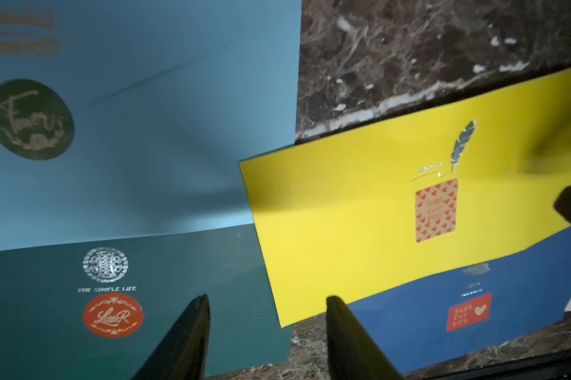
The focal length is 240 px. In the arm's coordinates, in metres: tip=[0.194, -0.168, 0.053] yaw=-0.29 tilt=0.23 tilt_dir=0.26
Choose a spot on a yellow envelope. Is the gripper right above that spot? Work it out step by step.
Yellow envelope: pixel (497, 148)
Spot straight below the gripper: (248, 241)
Error right in the picture ≈ 0.148 m
Error up in the picture ≈ 0.044 m
Picture right, in the arm's axes = (cos(yaw), sin(yaw)) = (cos(-0.29), sin(-0.29)) = (0.958, -0.286)
Picture up, in the arm's axes = (-sin(yaw), cos(yaw)) = (0.286, 0.958)
Move = error right · picture right + error up · picture up = 0.148 · (0.958, -0.286) + 0.044 · (0.286, 0.958) = (0.154, 0.000) m
Target = tip + move = (0.194, -0.168) + (0.154, 0.000) = (0.348, -0.168) m
Length of the move = √(0.154² + 0.000²) = 0.154 m
Lined up (within 0.02 m)? 0.154 ≥ 0.02, so no
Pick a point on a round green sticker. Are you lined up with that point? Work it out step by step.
Round green sticker: pixel (27, 112)
Spot straight below the gripper: (248, 241)
Error right in the picture ≈ -0.086 m
Error up in the picture ≈ 0.069 m
Picture right, in the arm's axes = (cos(yaw), sin(yaw)) = (cos(-0.29), sin(-0.29)) = (0.958, -0.286)
Picture up, in the arm's axes = (-sin(yaw), cos(yaw)) = (0.286, 0.958)
Move = error right · picture right + error up · picture up = -0.086 · (0.958, -0.286) + 0.069 · (0.286, 0.958) = (-0.063, 0.091) m
Target = tip + move = (0.194, -0.168) + (-0.063, 0.091) = (0.131, -0.077) m
Length of the move = √((-0.063)² + 0.091²) = 0.111 m
Lined up (within 0.02 m)? 0.111 ≥ 0.02, so no
